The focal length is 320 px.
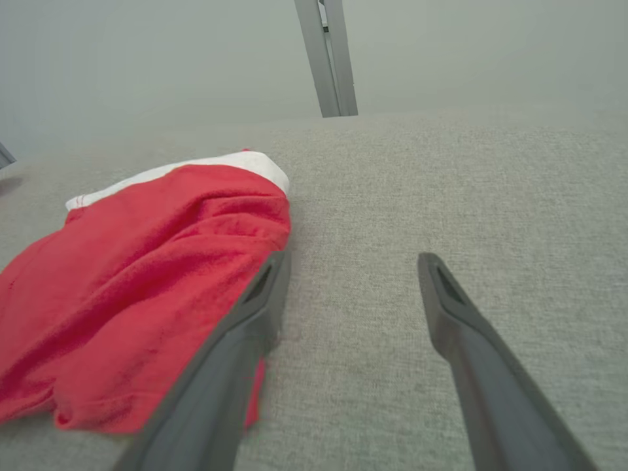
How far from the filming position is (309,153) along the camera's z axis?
0.292 meters

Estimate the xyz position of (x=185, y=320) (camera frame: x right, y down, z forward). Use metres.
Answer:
(-0.054, 0.036, 0.142)

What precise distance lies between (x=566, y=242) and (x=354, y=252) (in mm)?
115

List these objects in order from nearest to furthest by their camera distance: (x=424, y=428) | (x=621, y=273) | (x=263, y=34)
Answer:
(x=424, y=428), (x=621, y=273), (x=263, y=34)

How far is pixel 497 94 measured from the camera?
551mm

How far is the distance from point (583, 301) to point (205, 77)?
73.7 centimetres

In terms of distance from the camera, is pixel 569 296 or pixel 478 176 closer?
pixel 569 296

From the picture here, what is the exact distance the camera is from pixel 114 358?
0.447ft

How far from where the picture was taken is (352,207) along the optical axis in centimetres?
21.9

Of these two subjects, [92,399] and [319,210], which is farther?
[319,210]

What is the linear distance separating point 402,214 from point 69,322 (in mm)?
184

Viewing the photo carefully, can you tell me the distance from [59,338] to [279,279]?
0.128 meters

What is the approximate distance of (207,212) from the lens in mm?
174

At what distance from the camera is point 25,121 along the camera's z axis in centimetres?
89.9

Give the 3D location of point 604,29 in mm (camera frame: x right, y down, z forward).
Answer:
(450, -322, 444)

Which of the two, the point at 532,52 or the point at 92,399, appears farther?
the point at 532,52

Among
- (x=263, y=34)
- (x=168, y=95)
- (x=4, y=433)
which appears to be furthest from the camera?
(x=168, y=95)

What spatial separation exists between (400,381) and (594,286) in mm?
104

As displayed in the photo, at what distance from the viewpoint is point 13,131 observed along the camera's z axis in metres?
0.936

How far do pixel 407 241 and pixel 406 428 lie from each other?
97 millimetres

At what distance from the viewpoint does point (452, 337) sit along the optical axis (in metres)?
0.077

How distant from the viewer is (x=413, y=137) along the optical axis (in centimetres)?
27.8

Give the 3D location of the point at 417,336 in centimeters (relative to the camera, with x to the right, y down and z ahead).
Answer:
(4.7, 4.6, 14.5)
